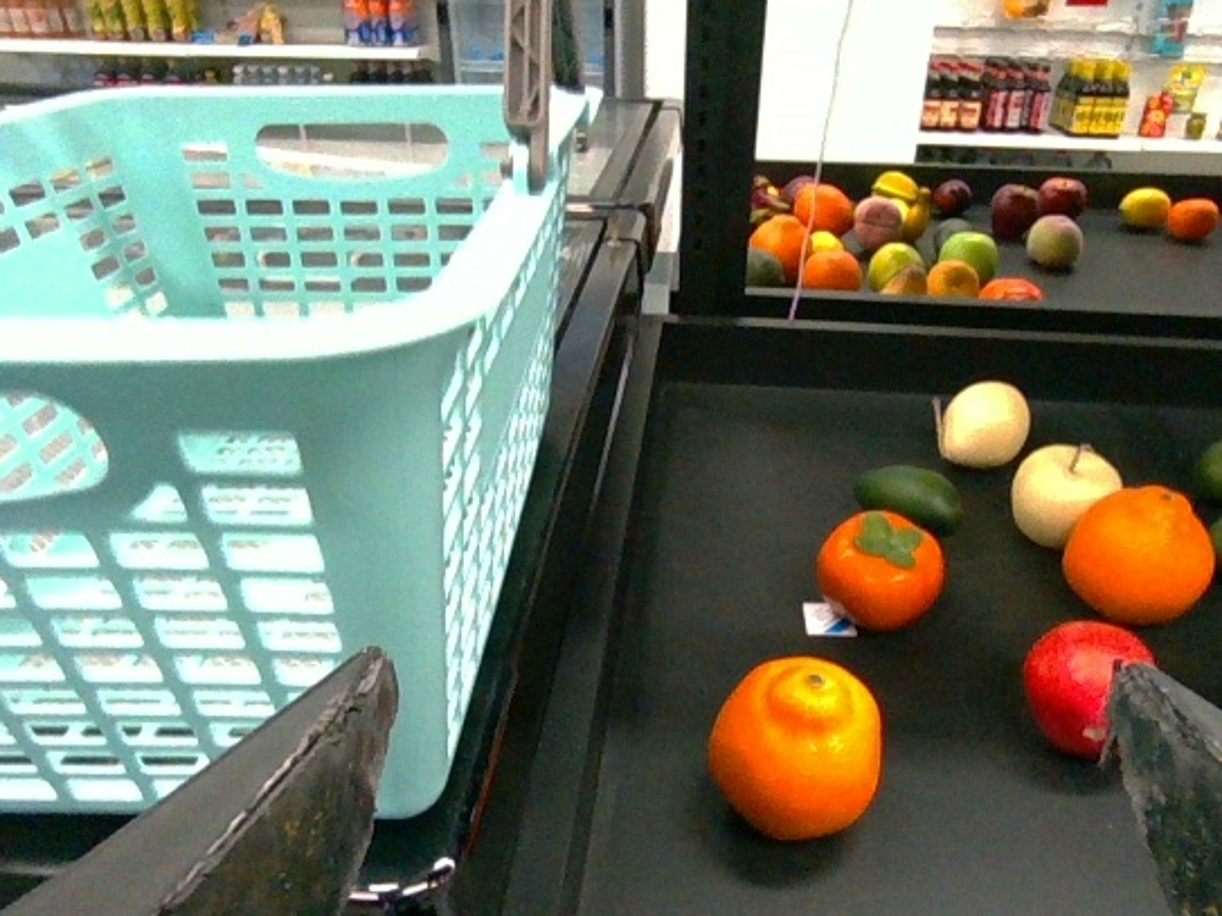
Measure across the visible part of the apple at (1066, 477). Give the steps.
Actual size ≈ 9.1 cm
Opposite edges: (1018, 528), (1093, 450)
Apparent size = √((1093 − 1018)² + (528 − 450)²) = 108 px
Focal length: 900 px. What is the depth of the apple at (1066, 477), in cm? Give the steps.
Distance = focal length × actual size ÷ apparent size = 900 × 9.1 ÷ 108 = 75.8 cm
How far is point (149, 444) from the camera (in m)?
0.194
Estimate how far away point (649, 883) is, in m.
0.465
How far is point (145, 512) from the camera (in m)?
0.207
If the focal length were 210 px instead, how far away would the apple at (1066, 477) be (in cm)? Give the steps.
Distance = focal length × actual size ÷ apparent size = 210 × 9.1 ÷ 108 = 17.7 cm
